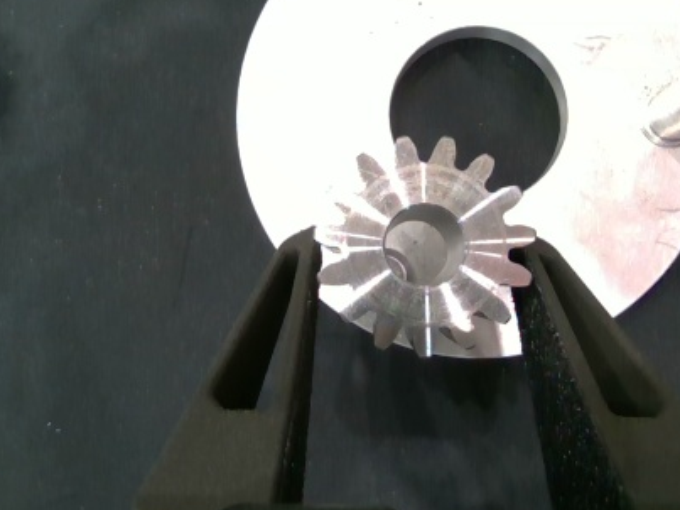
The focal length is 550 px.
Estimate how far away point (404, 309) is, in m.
0.104
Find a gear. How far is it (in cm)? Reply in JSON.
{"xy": [422, 238], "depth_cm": 10.6}
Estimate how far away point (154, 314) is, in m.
0.161
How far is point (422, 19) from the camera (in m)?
0.156
